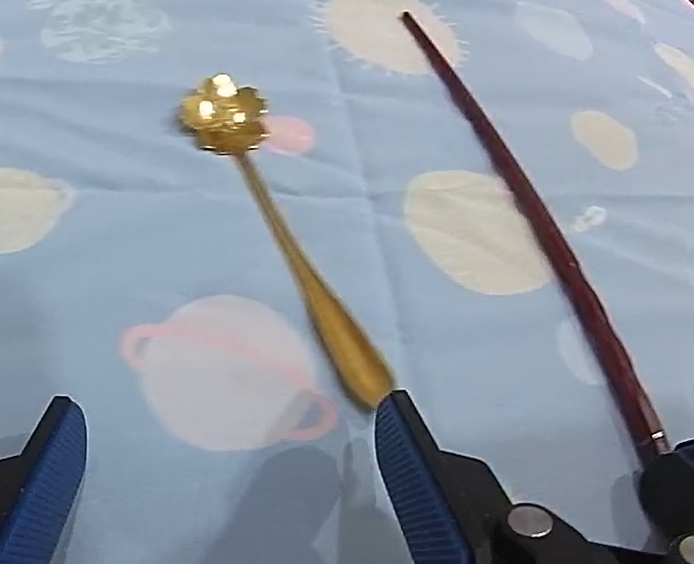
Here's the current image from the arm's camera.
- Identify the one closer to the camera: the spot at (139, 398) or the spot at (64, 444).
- The spot at (64, 444) is the nearer one.
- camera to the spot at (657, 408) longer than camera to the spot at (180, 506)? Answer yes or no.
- Yes.
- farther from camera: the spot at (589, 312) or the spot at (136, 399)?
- The spot at (589, 312) is farther.
